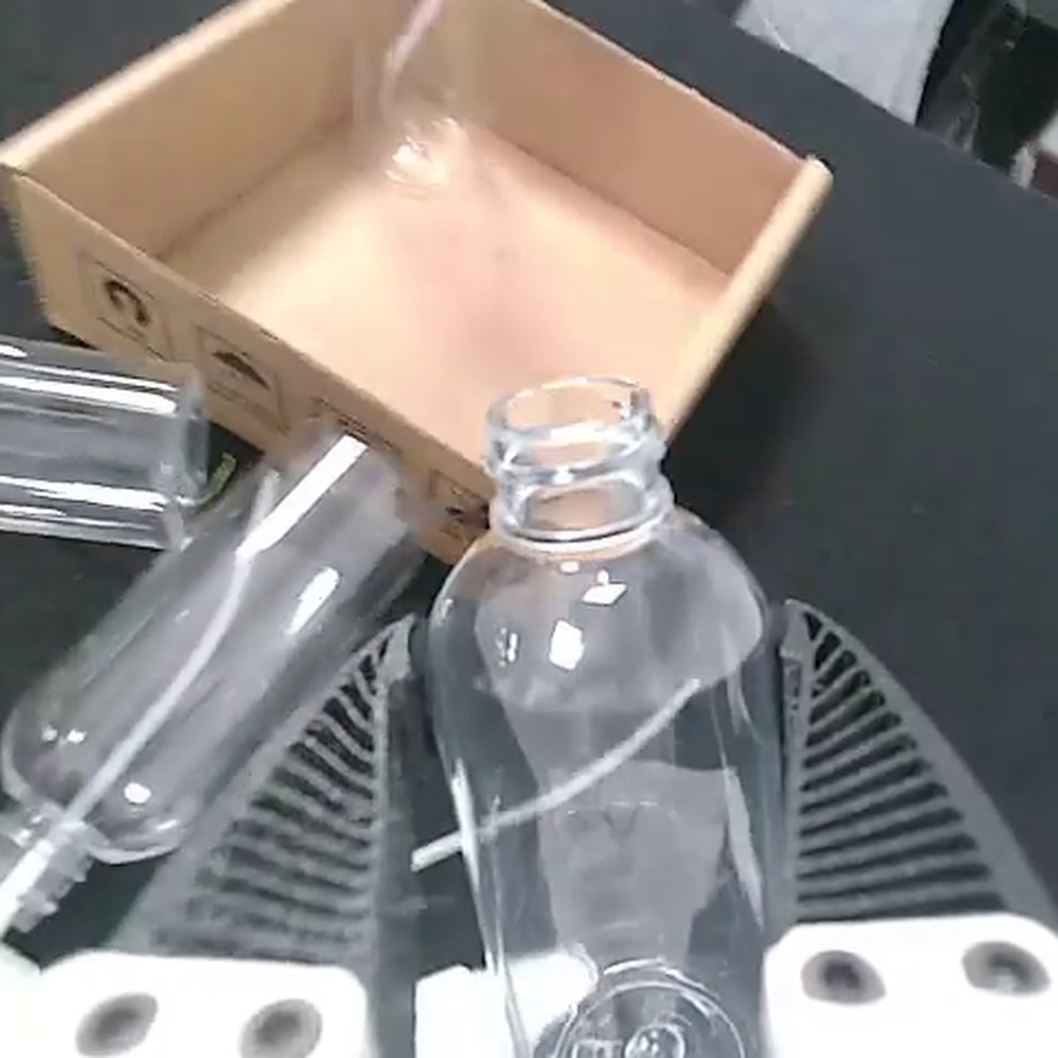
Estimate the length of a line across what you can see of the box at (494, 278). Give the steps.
Actual span ≈ 15.8 cm
Opposite edges: (136, 63), (694, 398)
Apparent span = √((694 − 136)² + (398 − 63)²) = 651 px
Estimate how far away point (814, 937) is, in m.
0.081
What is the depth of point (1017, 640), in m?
0.297
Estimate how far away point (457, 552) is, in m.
0.242
